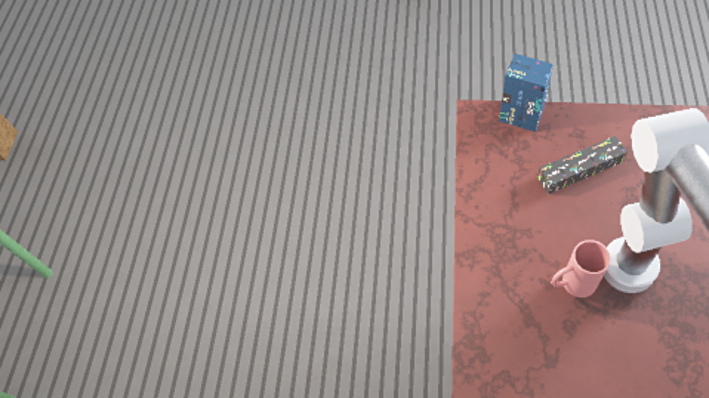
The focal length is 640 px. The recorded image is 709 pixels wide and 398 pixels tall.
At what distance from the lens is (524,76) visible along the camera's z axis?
4.138 feet

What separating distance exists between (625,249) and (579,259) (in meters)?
0.10

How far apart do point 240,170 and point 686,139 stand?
1578mm

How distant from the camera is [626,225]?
1.04 metres

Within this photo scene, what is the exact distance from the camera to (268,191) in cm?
215.2

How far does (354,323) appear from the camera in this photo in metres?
1.88

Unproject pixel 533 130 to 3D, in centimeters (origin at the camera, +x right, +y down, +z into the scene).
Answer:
(39.4, -15.2, 137.0)

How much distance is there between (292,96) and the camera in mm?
2350

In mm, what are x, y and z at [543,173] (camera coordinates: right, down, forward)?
(388, -53, 1270)

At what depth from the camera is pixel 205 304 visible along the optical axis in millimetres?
1971

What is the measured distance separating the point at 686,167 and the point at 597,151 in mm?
411

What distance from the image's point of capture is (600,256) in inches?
44.21

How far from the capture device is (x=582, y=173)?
1.27 meters

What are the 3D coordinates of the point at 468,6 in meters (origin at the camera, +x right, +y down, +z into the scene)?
(0.452, -0.760, 2.502)

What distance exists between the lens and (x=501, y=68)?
2.32 meters
